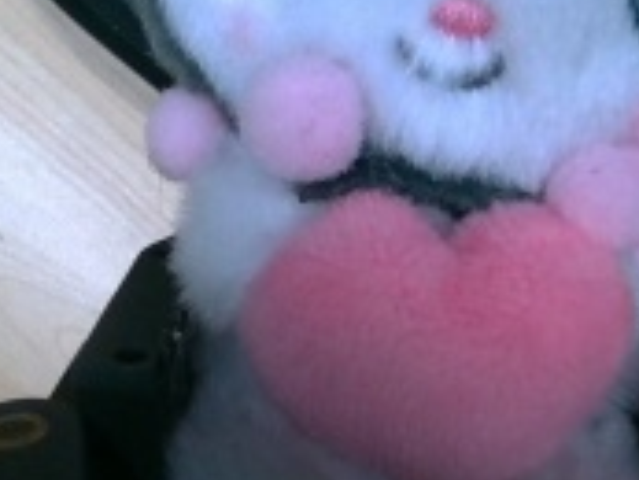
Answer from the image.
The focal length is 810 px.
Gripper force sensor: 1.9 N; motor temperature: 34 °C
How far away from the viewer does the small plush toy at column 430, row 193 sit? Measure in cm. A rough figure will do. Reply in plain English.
7 cm.
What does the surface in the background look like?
Pale, light wood.
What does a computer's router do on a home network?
Directs data between devices and the internet.
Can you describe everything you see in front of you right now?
I see a close-up of a fluffy white and grey stuffed animal with a pink nose, a stitched smile and pink pom-poms, holding a plush pink heart. Black parts, probably my gripper, show at the lower left. Behind them is a pale, wood-like surface.
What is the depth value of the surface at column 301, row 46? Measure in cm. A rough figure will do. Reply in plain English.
Estimated at 7 cm.
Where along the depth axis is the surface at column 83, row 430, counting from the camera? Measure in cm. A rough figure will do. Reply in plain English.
Close to 7 cm.
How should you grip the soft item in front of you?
Gently, with a light squeeze.
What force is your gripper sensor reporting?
My gripper force sensor reports 1.9 N.
